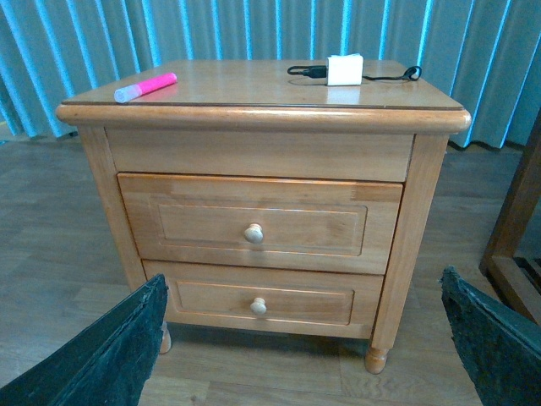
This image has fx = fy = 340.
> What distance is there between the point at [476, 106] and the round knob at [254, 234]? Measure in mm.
Roughly 1522 mm.
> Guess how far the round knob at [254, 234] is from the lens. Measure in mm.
Its depth is about 453 mm.
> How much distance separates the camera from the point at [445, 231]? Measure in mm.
Around 1048 mm.
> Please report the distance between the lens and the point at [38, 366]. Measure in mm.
It's about 63 mm away.
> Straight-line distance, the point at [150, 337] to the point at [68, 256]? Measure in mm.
The distance is about 1032 mm.
